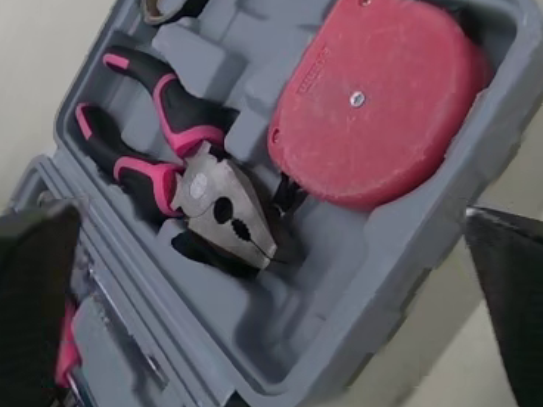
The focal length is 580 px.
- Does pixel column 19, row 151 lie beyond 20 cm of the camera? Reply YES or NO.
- YES
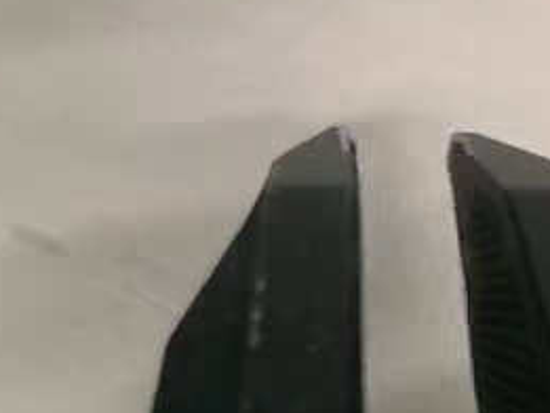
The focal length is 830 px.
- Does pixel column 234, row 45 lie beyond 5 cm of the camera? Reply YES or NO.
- YES
